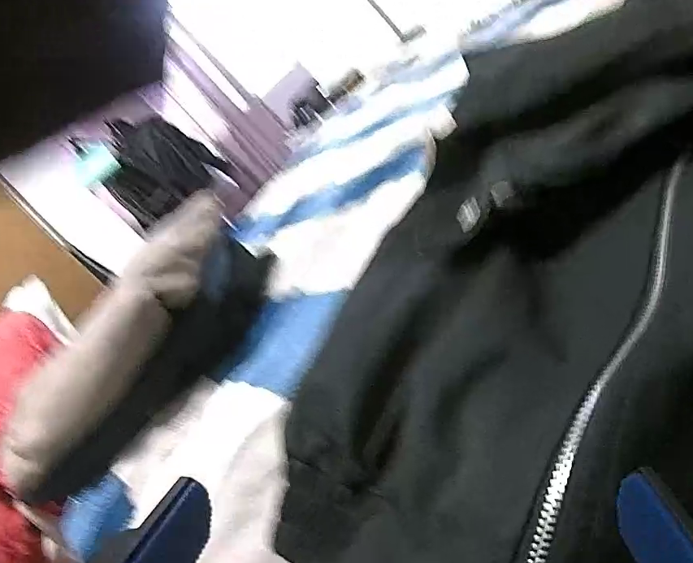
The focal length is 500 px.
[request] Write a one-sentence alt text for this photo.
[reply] A black zip-up garment lies on blue and white striped fabric, with blue gripper tips at the bottom edge.
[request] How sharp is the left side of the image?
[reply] Blurry, as if from motion
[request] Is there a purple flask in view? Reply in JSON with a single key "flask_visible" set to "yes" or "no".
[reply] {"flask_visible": "no"}
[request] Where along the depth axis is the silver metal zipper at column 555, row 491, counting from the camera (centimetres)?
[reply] Seen from the camera, the silver metal zipper at column 555, row 491 lies at a depth of 11.9 cm.
